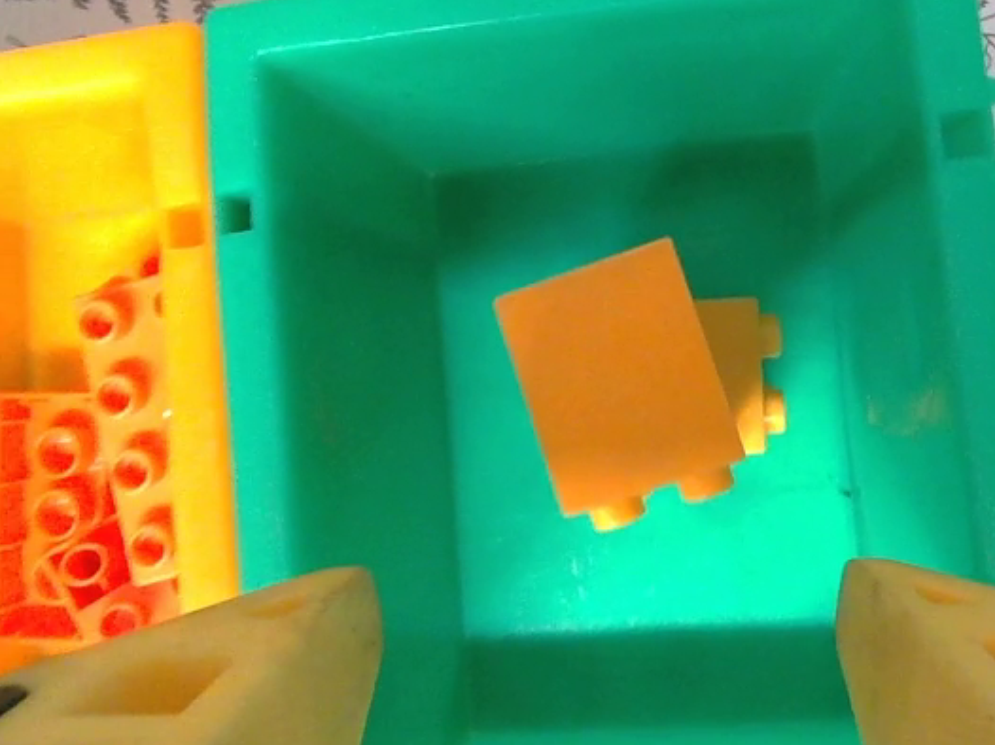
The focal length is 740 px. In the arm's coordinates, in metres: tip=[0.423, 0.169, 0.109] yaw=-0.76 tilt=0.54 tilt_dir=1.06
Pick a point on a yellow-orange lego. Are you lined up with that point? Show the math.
Yellow-orange lego: at (613, 371)
Going straight down, the gripper lands at: (657, 490)
Gap right in the picture: about -0.002 m
Gap up in the picture: about 0.028 m
Picture right, in the arm's axes = (cos(yaw), sin(yaw)) = (cos(-0.76), sin(-0.76)) = (0.725, -0.689)
Picture up, in the arm's axes = (-sin(yaw), cos(yaw)) = (0.689, 0.725)
Move = gap right * picture right + gap up * picture up = -0.002 * (0.725, -0.689) + 0.028 * (0.689, 0.725) = (0.018, 0.022) m
New position = tip + move = (0.423, 0.169) + (0.018, 0.022) = (0.441, 0.191) m
Distance to move = sqrt(0.018^2 + 0.022^2) = 0.028 m
Lined up (within 0.02 m)? 0.028 >= 0.02, so no
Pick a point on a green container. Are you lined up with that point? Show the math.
Green container: at (331, 339)
Going straight down, the gripper lands at: (657, 490)
Gap right in the picture: about -0.053 m
Gap up in the picture: about 0.035 m
Picture right, in the arm's axes = (cos(yaw), sin(yaw)) = (cos(-0.76), sin(-0.76)) = (0.725, -0.689)
Picture up, in the arm's axes = (-sin(yaw), cos(yaw)) = (0.689, 0.725)
Move = gap right * picture right + gap up * picture up = -0.053 * (0.725, -0.689) + 0.035 * (0.689, 0.725) = (-0.014, 0.062) m
New position = tip + move = (0.423, 0.169) + (-0.014, 0.062) = (0.409, 0.231) m
Distance to move = sqrt((-0.014)^2 + 0.062^2) = 0.064 m
Lined up (within 0.02 m)? 0.064 >= 0.02, so no
